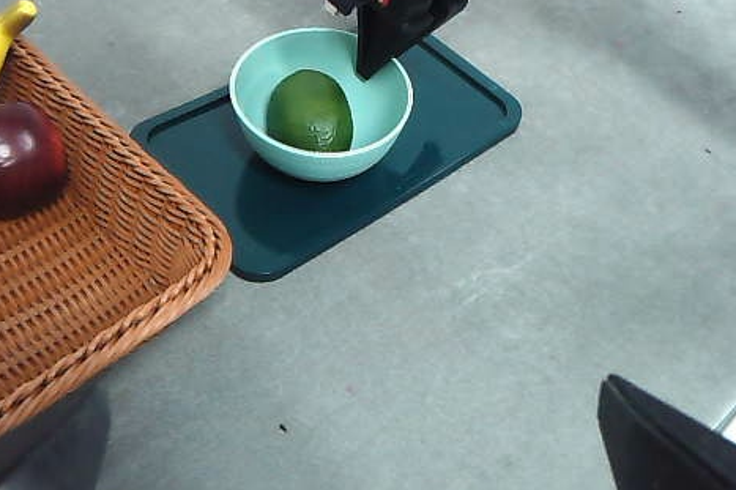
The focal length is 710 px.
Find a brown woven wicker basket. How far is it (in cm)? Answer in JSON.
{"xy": [52, 293], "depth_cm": 41.7}
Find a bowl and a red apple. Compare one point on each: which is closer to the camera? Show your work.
Bowl: pixel (379, 100), depth ≈ 51.0 cm
Red apple: pixel (3, 147), depth ≈ 40.7 cm
Depths: 40.7 < 51.0
Closer to the camera: red apple
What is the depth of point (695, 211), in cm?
51.4
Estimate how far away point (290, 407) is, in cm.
39.5
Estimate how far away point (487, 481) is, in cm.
37.9
